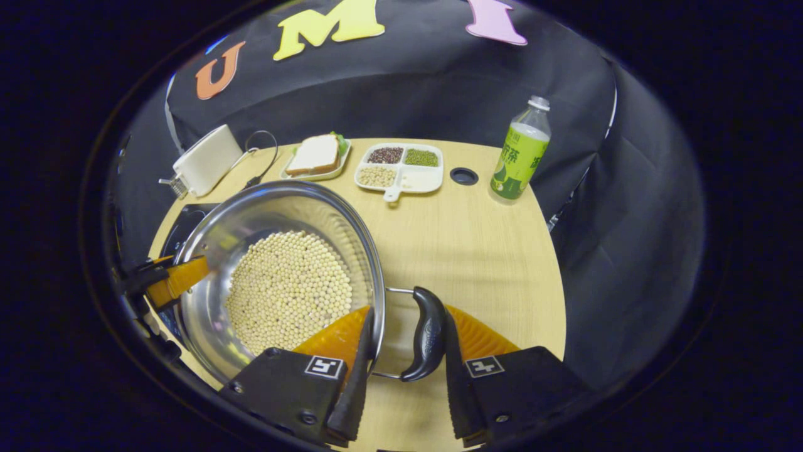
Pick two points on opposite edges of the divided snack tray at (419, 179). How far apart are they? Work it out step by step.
True span: about 16.8 cm
Opposite edges: (355, 172), (443, 172)
Span in pixels = 443 - 355 = 88 px
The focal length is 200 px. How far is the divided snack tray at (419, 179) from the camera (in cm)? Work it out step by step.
Depth = focal length * true span / span in pixels = 200 * 16.8 / 88 = 38.2 cm
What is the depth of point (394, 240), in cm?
29.2
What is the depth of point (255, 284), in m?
0.18
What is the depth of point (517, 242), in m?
0.28
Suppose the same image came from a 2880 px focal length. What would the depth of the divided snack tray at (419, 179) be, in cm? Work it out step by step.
Depth = focal length * true span / span in pixels = 2880 * 16.8 / 88 = 549.8 cm
